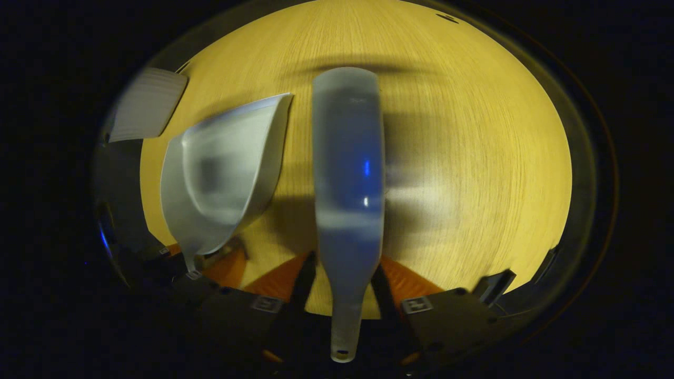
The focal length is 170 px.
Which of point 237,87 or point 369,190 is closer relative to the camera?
point 369,190

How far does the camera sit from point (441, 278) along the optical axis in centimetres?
13.5

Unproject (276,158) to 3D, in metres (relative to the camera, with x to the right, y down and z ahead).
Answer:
(-0.054, -0.035, 0.138)

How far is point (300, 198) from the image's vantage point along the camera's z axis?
152mm

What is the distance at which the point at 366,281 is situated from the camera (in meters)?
0.108

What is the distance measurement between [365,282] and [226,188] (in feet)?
0.602

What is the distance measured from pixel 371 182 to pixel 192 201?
0.252 m

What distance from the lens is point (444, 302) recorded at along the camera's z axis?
0.179ft

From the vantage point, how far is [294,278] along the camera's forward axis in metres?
0.096

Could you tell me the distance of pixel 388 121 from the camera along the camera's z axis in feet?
0.414

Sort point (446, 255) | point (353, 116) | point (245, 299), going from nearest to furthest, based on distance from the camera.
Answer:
point (245, 299)
point (353, 116)
point (446, 255)

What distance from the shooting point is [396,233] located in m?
0.140

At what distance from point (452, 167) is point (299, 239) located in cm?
16.2

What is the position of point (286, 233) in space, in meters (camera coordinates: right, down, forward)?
(-0.053, 0.046, 0.162)

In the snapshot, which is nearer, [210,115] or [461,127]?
[461,127]

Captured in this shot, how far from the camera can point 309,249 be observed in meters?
0.159

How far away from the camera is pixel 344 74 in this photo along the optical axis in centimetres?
8.3

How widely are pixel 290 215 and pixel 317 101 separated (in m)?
0.116

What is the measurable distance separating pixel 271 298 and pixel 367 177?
0.306 feet

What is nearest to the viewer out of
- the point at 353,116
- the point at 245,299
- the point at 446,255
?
the point at 245,299

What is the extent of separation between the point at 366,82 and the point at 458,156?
4.05 inches

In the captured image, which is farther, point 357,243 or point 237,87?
point 237,87

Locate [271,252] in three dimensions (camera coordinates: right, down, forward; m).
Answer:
(-0.075, 0.075, 0.170)
